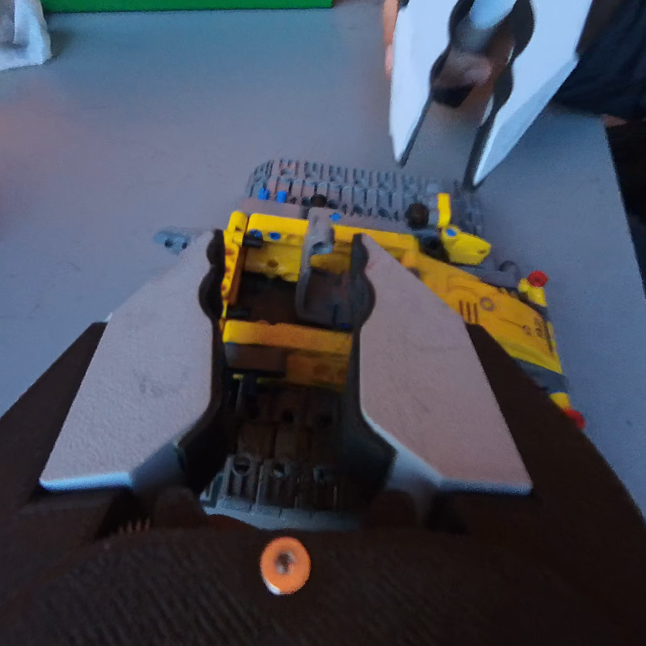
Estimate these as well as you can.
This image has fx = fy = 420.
### So how far away from us is the grey tabletop at (126, 122) in this picture?
10.2in.

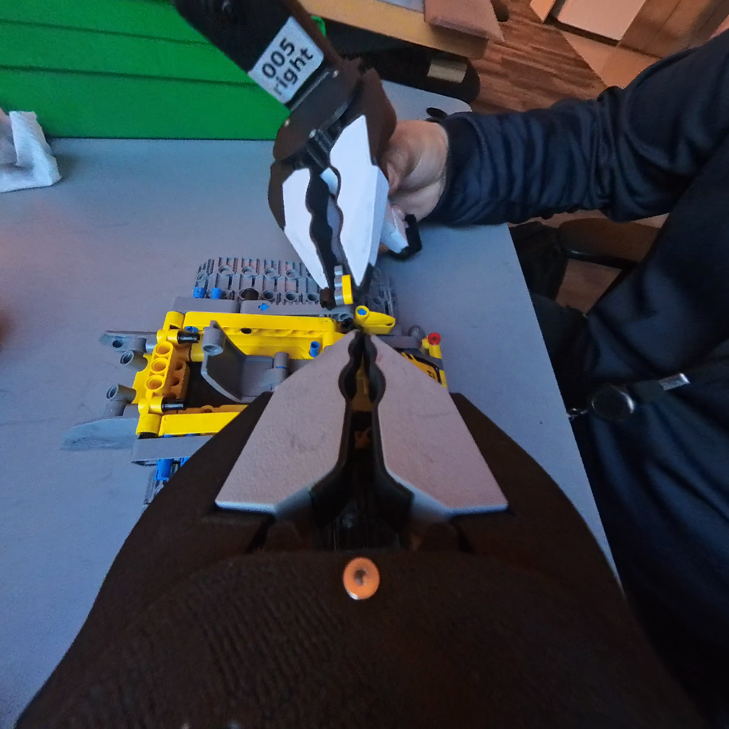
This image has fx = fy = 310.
### So how far away from us is the grey table at (118, 244) in this picture?
9.2in.

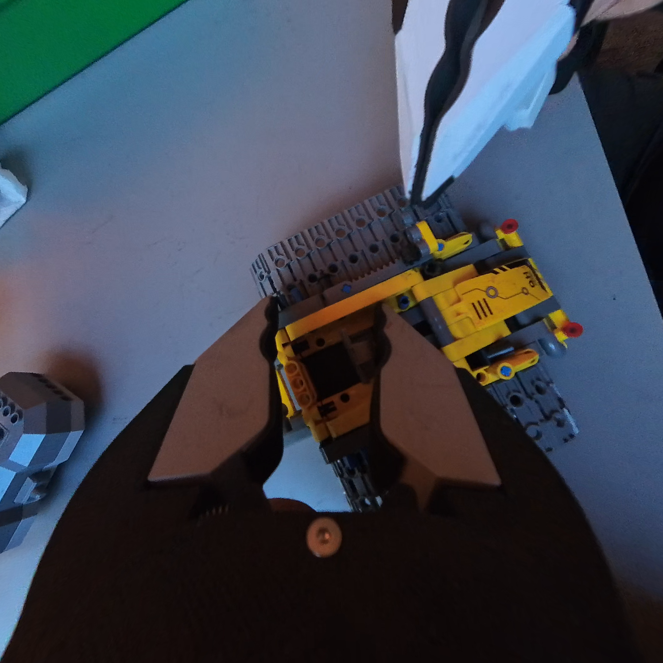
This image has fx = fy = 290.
### So how far away from us is pixel (446, 132) in this picture?
4.3in.

